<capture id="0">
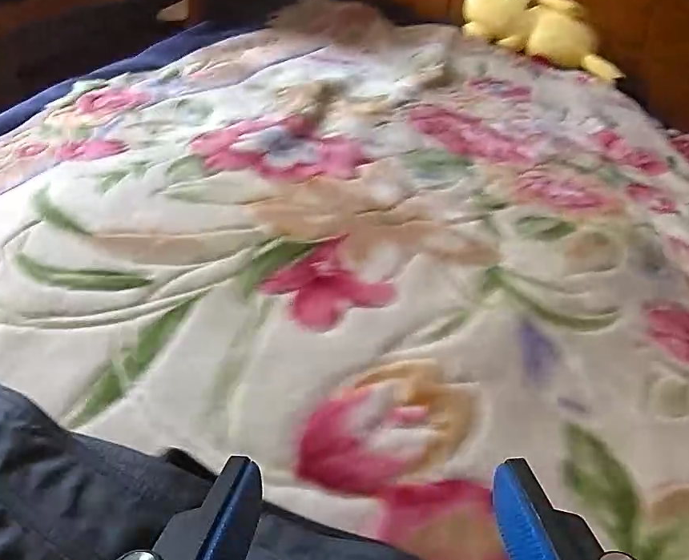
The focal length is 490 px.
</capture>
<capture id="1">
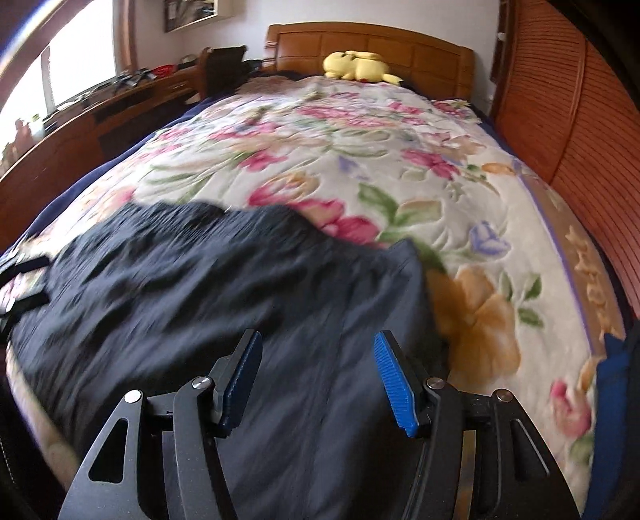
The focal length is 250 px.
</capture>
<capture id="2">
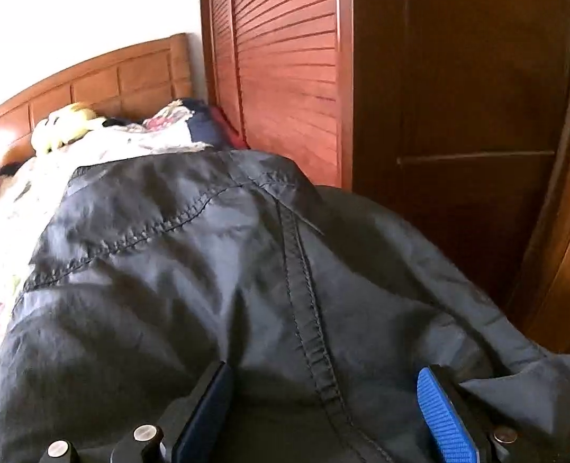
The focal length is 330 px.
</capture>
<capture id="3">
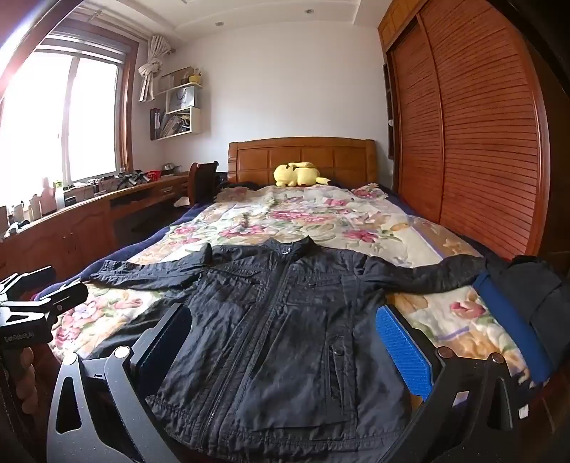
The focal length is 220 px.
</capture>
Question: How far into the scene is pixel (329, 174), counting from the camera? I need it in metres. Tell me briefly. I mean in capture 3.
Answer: About 1.922 m from the camera.

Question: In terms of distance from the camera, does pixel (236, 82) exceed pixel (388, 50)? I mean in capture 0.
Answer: No.

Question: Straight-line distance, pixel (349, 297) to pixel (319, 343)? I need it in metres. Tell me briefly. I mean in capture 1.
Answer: Straight line: 0.048 m.

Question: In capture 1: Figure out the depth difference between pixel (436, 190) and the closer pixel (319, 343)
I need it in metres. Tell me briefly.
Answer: Roughly 0.172 m farther from the camera.

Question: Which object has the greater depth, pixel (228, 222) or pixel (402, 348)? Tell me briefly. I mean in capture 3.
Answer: pixel (228, 222)

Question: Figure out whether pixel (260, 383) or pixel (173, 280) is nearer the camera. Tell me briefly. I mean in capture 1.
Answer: That's pixel (260, 383).

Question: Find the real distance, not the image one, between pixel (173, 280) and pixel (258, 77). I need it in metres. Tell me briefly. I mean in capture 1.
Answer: ~1.559 m

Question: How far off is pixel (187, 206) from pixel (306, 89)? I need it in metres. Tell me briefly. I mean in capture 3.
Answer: That's roughly 1.566 m.

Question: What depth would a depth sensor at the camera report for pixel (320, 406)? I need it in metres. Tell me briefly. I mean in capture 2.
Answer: I'd estimate 0.098 m.

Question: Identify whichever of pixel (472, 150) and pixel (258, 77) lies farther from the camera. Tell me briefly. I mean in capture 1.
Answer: That's pixel (258, 77).

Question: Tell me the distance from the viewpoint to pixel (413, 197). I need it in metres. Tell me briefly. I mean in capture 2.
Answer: 0.494 m, roughly.

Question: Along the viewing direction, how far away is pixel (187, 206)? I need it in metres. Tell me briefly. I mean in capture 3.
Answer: Its depth is about 1.670 m.

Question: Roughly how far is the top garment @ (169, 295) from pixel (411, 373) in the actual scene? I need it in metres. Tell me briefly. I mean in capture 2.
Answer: Around 0.103 m, point to point.

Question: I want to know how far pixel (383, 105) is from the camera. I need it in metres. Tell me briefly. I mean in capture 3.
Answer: Roughly 1.677 m.

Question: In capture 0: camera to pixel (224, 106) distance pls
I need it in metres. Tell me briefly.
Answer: Close to 0.630 m.

